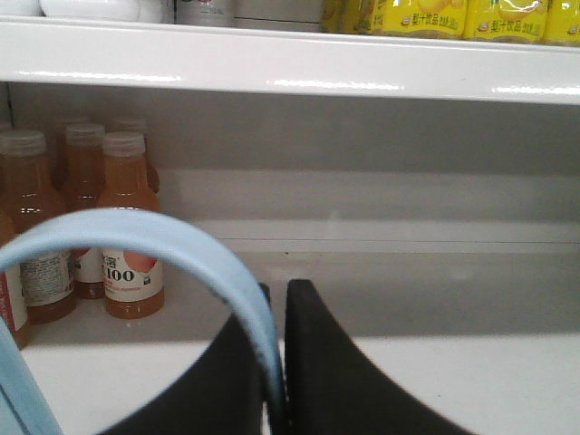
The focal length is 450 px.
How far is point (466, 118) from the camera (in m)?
0.612
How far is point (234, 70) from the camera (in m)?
0.240
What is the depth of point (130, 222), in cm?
10.1
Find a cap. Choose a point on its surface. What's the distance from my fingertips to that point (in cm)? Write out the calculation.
Where the fingertips would meet: at (277, 311), depth ~ 12.0 cm
Cap: at (121, 144), depth ~ 44.9 cm
Forward = object depth - fingertip depth = 44.9 - 12.0 = 32.9 cm
Right of the fingertips ~ -15.5 cm
Down from the fingertips ~ -8.5 cm
Total distance = sqrt(forward**2 + right**2 + down**2) = sqrt(32.9**2 + (-15.5)**2 + (-8.5)**2) = 37.3 cm
